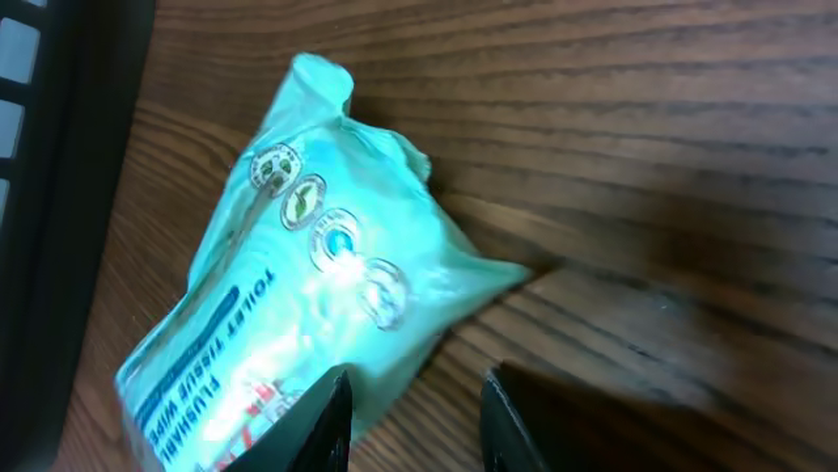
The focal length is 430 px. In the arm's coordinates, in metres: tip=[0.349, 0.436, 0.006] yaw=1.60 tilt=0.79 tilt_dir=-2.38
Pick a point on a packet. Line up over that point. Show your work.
Packet: at (303, 277)
Spot straight below the gripper: (414, 390)
Gap right in the picture ≈ -0.016 m
Gap up in the picture ≈ 0.024 m
Picture right, in the arm's axes = (cos(yaw), sin(yaw)) = (cos(1.60), sin(1.60)) = (-0.029, 1.000)
Picture up, in the arm's axes = (-sin(yaw), cos(yaw)) = (-1.000, -0.029)
Move = gap right * picture right + gap up * picture up = -0.016 * (-0.029, 1.000) + 0.024 * (-1.000, -0.029) = (-0.024, -0.017) m
Goal = tip + move = (0.349, 0.436) + (-0.024, -0.017) = (0.325, 0.419) m
Length of the move = sqrt((-0.024)^2 + (-0.017)^2) = 0.029 m
Lined up before the move (within 0.02 m)? 0.029 >= 0.02, so no
